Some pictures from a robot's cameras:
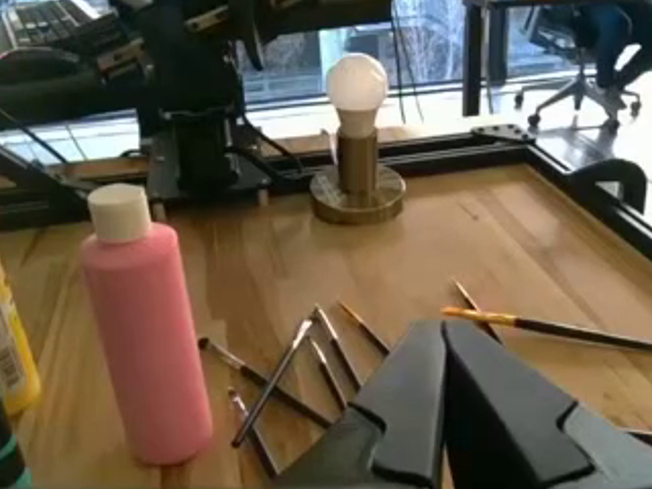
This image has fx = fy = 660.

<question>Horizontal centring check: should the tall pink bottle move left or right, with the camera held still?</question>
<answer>right</answer>
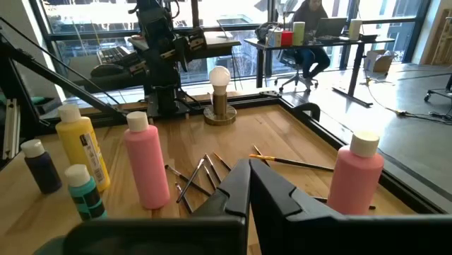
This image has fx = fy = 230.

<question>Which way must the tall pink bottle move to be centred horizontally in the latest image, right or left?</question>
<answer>right</answer>
